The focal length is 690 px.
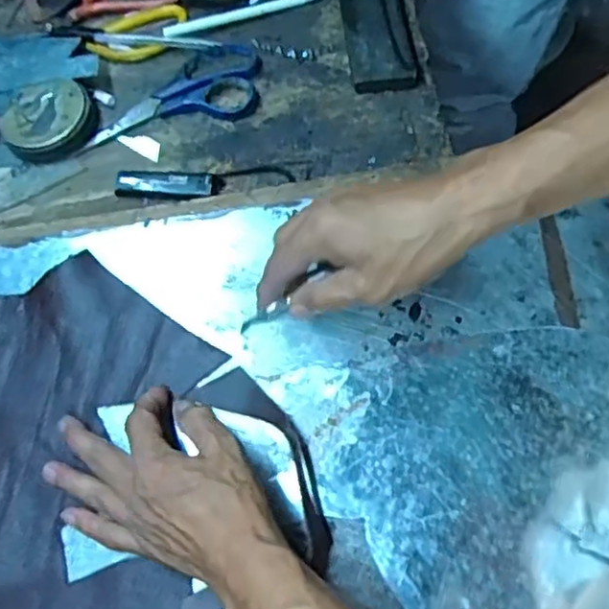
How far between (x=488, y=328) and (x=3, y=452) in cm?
33.8

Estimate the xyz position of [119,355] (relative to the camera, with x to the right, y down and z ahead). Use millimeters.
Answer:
(-131, 36, 489)

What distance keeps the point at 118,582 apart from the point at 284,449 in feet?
0.433

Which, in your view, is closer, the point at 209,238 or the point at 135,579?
the point at 135,579

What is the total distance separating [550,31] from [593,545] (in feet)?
3.361

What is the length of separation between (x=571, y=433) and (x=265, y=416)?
0.646 ft

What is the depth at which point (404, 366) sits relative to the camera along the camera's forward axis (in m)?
0.465

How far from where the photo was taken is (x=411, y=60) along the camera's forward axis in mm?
573

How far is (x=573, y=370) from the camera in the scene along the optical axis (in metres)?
0.451

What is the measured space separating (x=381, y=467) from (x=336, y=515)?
0.136 ft

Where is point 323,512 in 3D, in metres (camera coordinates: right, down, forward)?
(0.012, 0.131, 0.436)

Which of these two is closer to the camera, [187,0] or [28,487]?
[28,487]

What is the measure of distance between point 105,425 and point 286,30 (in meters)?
0.370

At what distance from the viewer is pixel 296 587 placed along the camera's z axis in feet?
1.119

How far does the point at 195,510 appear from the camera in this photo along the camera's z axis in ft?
1.261

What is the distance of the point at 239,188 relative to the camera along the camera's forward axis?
0.561m

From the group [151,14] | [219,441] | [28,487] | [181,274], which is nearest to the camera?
[219,441]

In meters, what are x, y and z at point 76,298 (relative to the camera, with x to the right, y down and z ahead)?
(-0.164, -0.004, 0.499)

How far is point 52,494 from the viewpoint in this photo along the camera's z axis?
45.5 cm

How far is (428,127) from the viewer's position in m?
0.566

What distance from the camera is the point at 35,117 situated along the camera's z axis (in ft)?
1.861

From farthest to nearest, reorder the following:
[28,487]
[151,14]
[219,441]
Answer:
[151,14]
[28,487]
[219,441]
